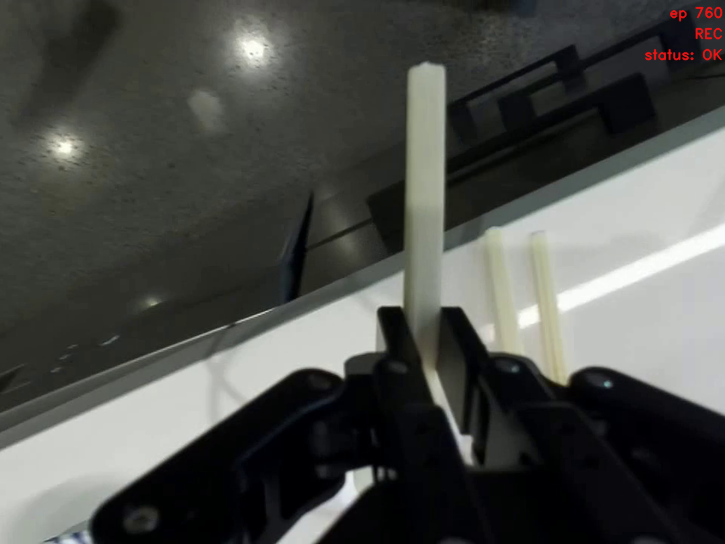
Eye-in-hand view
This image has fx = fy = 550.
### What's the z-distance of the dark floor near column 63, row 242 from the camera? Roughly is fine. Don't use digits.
one hundred fourteen centimetres

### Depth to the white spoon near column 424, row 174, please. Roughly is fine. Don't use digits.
sixteen centimetres

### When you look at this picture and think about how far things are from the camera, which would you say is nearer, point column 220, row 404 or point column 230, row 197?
point column 220, row 404

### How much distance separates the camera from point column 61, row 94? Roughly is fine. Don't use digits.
one hundred six centimetres

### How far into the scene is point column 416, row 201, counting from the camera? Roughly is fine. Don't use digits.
sixteen centimetres

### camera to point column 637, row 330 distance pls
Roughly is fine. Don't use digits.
thirty-three centimetres

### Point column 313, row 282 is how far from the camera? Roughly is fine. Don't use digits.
thirty-five centimetres

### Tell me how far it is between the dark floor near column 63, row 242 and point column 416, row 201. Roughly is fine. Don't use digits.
one hundred eighteen centimetres

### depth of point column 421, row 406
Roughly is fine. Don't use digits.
eleven centimetres

